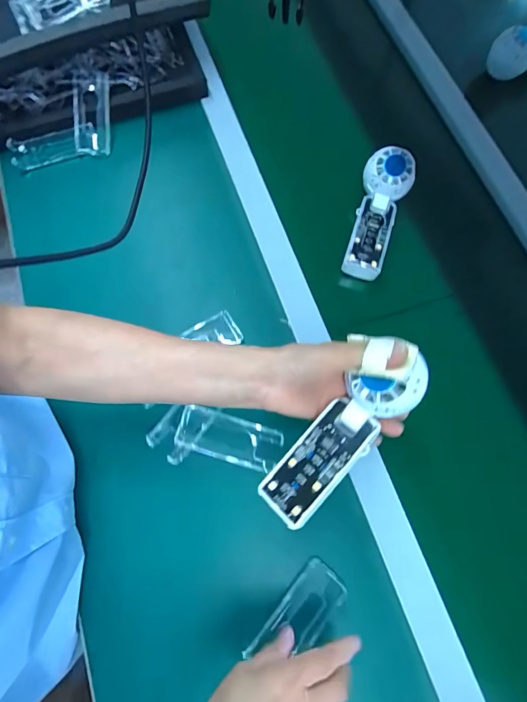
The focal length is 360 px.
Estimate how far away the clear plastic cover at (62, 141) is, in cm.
51.2
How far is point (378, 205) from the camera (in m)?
0.428
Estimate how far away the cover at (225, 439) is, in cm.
38.4
